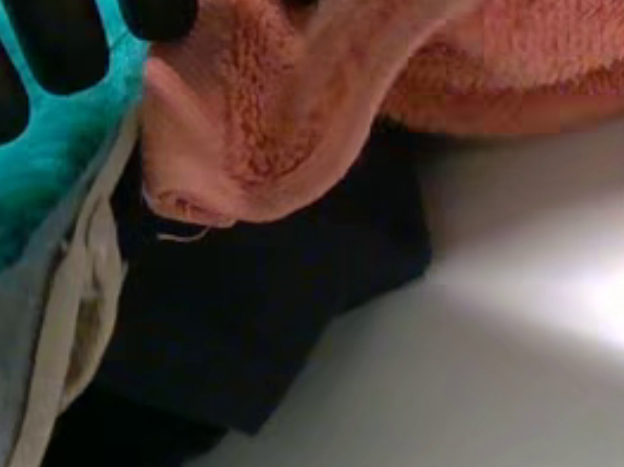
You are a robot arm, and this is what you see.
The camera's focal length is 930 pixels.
Along the viewing direction, how far away is point (257, 389)?

about 16.0 centimeters

Is point (539, 148) nearer the camera than point (525, 420), or is it the reverse?

point (525, 420)

How far is point (290, 404) located from point (539, 148)?

about 7.0 centimeters

Distance from point (525, 420) to point (224, 463)?

about 5.5 centimeters

Judge whether point (290, 404) lies more than 10 centimeters away from the camera. True or false?

true

Could you estimate how far point (224, 463) is from the camera?

about 16.8 centimeters

